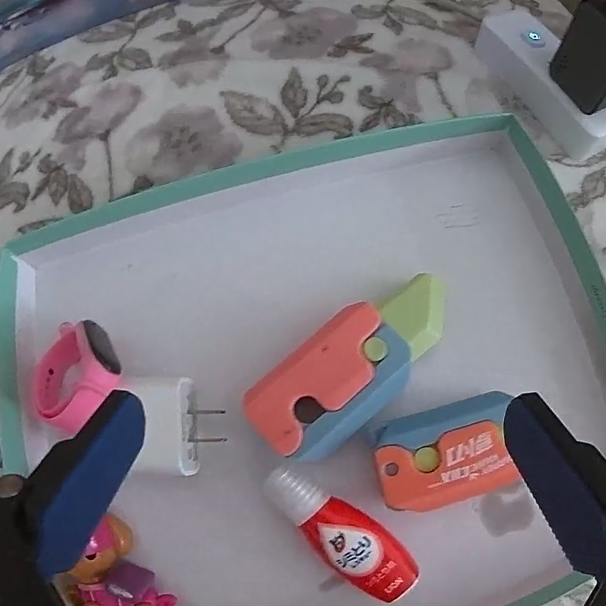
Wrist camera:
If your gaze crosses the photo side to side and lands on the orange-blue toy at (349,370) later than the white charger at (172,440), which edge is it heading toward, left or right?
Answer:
right
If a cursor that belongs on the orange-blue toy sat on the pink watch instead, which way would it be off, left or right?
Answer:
left
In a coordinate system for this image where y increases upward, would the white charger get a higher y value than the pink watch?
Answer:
no
